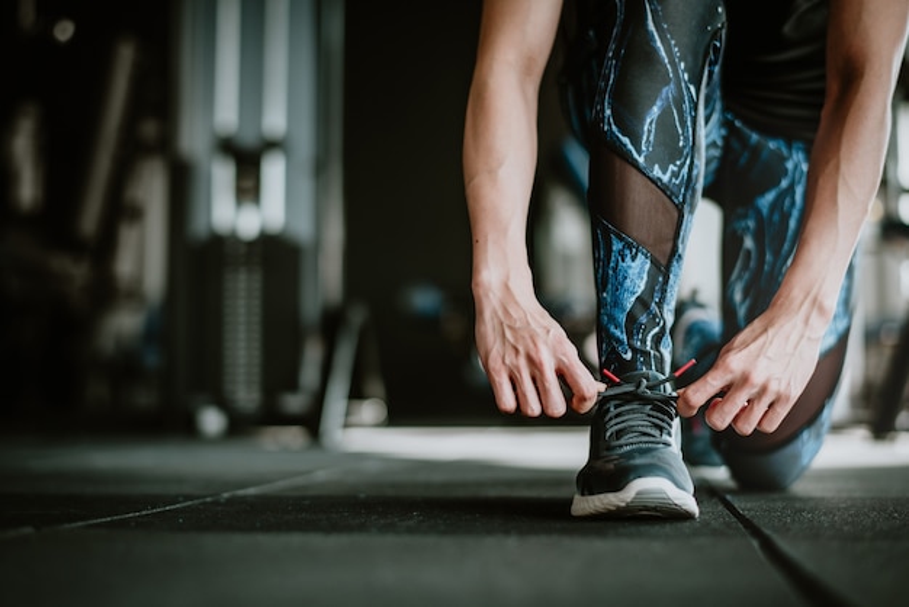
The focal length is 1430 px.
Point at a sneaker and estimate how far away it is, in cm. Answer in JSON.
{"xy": [704, 352], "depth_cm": 156.0}
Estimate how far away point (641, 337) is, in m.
1.229
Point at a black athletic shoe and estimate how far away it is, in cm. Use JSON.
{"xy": [635, 455], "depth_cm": 117.1}
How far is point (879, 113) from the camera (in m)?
1.227
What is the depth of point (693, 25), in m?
1.261
